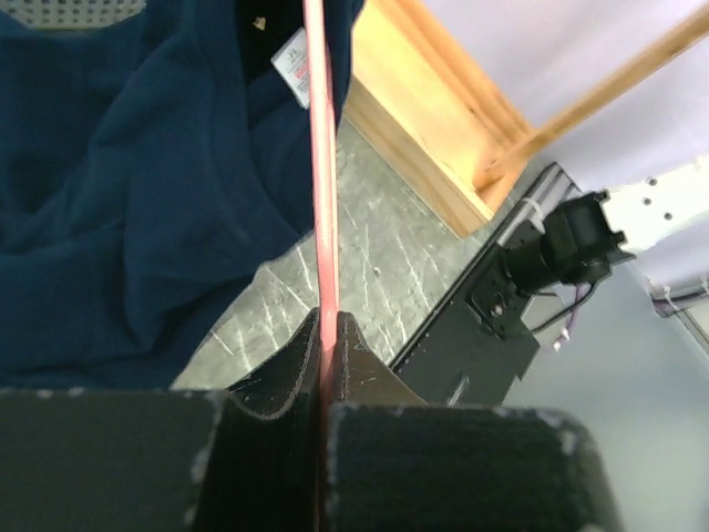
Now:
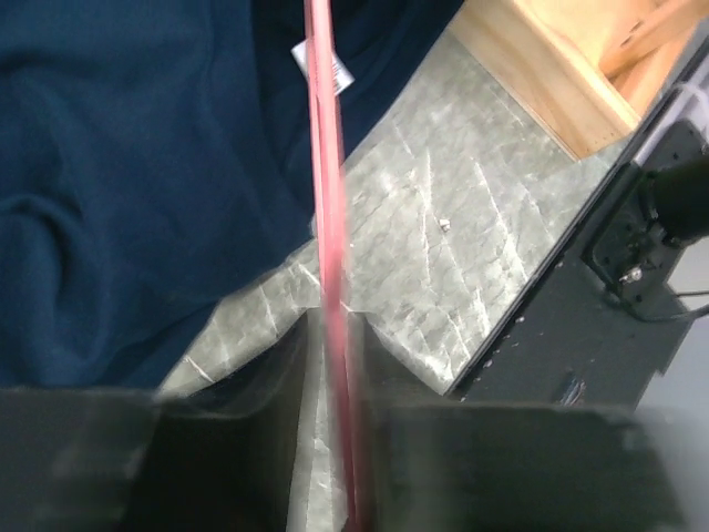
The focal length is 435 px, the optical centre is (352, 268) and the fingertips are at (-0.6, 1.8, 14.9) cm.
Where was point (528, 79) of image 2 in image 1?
[428, 187]
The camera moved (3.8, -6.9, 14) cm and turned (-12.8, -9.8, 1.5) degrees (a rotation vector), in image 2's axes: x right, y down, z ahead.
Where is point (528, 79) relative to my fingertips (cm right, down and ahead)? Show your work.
Same point in image 1: (428, 187)
Lens distortion: small, but the point shifts too little to triangulate reliably
Depth by eye ~ 31.9 cm
Right of the camera ~ 13.1 cm
Down from the camera ~ -14.1 cm
From the fingertips = (right, down, depth) - fingertips = (13.1, -14.1, 31.9) - (-0.6, 1.8, 14.9) = (13.7, -15.9, 17.0) cm
Is that point where the fingertips would close? no
